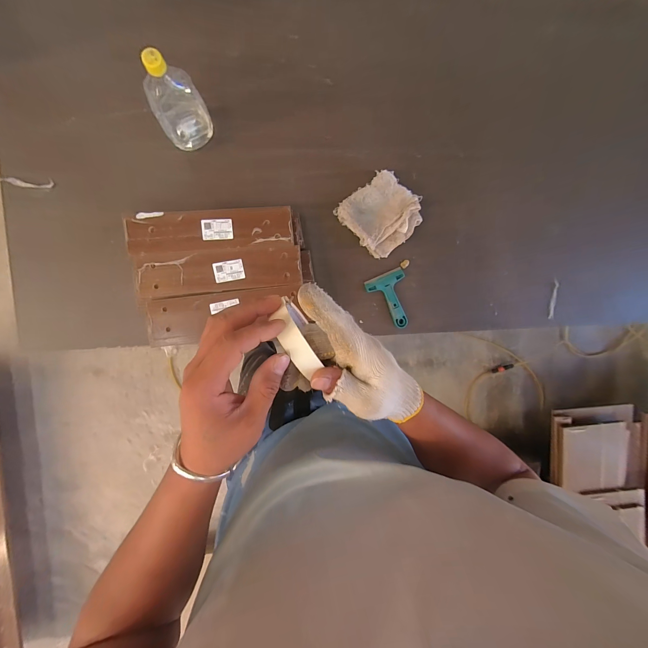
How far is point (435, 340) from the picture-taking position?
139.7 cm

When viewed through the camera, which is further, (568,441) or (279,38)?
(568,441)

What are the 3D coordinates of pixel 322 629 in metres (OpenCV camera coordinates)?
(-0.001, 0.207, 0.188)

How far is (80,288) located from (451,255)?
0.876 metres

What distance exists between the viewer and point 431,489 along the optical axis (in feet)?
0.877

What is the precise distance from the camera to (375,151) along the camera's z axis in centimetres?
66.2

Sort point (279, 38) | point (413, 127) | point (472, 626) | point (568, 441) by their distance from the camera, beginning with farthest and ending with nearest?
point (568, 441) → point (413, 127) → point (279, 38) → point (472, 626)

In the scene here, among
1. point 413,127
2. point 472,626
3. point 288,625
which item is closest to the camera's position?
point 472,626

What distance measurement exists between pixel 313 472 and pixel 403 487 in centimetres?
10.1

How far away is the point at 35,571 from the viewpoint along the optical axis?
1.217 m

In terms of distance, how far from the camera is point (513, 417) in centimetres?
146.0

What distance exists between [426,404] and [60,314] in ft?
2.514

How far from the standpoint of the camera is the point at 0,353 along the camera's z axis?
115.0 cm

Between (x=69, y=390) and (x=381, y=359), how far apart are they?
1538 millimetres

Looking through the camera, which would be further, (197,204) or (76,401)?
(76,401)

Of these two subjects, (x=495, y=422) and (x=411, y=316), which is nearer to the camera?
(x=411, y=316)

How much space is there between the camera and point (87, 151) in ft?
1.908

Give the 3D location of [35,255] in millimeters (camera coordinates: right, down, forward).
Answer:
(-621, -146, 597)

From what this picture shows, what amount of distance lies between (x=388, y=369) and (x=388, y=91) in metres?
0.764

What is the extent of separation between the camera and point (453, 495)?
259mm

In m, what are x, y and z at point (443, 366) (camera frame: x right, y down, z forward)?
(0.614, 0.221, 1.430)

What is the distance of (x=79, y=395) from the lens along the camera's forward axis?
122.5cm

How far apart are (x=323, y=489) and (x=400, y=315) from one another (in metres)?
0.482
